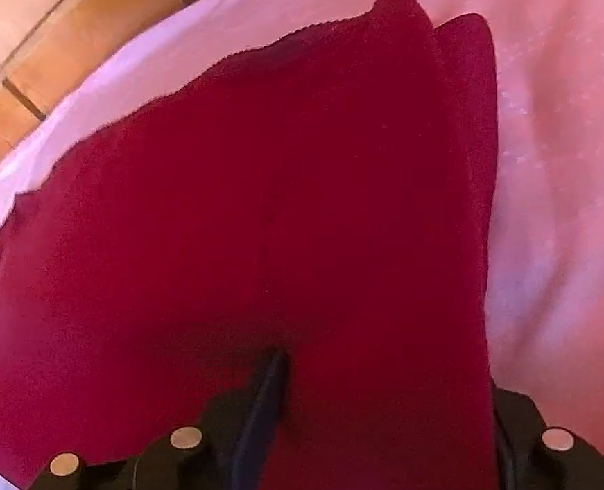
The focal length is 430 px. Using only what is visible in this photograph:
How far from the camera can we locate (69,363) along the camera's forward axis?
169mm

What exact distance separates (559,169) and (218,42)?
32.0cm

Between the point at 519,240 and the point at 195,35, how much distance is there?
15.80 inches

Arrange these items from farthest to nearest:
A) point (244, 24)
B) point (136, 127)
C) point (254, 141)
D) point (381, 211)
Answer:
point (244, 24)
point (136, 127)
point (254, 141)
point (381, 211)

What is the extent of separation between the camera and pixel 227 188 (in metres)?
0.163

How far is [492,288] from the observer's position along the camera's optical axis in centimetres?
11.2

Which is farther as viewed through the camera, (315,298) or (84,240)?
(84,240)

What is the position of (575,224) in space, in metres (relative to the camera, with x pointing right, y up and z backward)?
(0.081, 0.007, -0.109)

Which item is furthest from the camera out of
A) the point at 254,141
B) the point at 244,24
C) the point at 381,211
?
the point at 244,24

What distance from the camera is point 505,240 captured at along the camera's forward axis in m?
0.118

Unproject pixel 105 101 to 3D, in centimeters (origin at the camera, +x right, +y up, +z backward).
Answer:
(-23.5, 16.6, -44.3)

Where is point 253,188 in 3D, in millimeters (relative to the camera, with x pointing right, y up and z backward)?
(-18, 21, -156)

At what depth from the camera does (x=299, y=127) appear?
0.157 m

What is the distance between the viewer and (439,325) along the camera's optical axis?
0.095 meters

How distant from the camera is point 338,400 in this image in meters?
0.101

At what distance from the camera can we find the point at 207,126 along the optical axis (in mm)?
191

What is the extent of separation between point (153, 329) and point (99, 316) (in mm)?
36

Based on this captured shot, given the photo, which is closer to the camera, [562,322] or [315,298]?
[562,322]

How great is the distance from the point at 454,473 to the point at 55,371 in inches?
7.00

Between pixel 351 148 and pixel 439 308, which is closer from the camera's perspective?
pixel 439 308

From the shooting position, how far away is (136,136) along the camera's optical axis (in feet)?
0.739

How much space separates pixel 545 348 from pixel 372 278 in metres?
0.050

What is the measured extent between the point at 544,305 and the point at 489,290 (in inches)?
0.66
